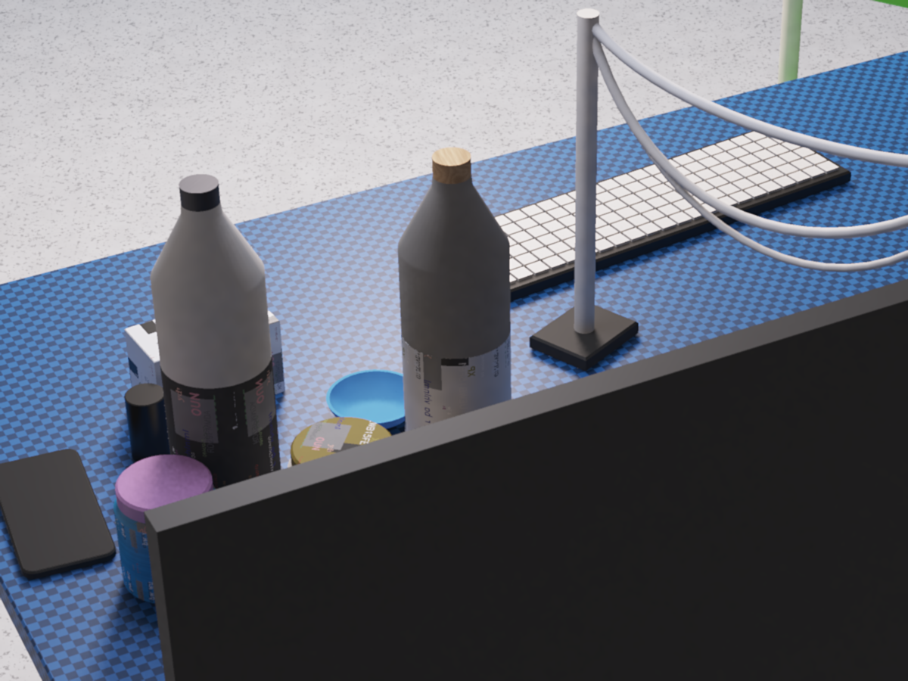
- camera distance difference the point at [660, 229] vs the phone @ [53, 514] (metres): 0.35
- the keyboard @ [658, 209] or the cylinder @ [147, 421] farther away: keyboard
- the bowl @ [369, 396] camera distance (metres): 1.92
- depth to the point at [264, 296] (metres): 1.66
